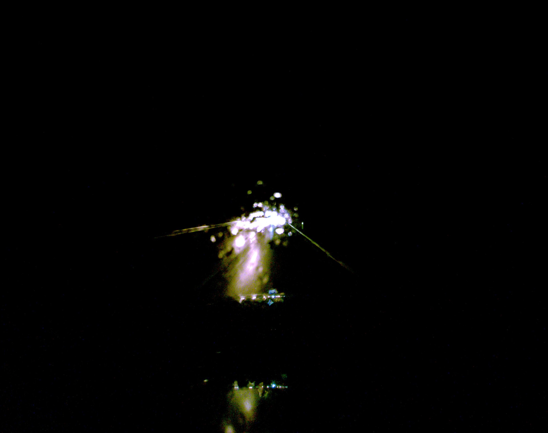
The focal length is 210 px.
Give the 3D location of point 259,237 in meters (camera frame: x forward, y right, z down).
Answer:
(14.61, -1.33, 1.53)

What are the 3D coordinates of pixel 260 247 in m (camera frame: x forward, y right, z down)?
(9.79, -0.83, 1.52)

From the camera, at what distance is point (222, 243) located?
11325 mm

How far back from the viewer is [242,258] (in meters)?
7.31

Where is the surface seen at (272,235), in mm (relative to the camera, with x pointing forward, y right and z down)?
(15897, -393, 1539)

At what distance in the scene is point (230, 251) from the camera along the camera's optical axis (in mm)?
8612

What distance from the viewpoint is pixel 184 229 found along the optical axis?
12946 mm

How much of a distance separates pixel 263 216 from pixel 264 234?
109 ft

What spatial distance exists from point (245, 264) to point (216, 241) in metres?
5.97

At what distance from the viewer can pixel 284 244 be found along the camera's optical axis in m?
11.1

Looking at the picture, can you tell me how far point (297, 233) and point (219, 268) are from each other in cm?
1271

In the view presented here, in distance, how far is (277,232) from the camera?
18.9 metres

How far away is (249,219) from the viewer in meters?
22.3

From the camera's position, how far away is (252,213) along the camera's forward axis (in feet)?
73.1

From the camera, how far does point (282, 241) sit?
40.5 ft

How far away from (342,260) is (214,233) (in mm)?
15496

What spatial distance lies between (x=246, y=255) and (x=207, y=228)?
10.8m
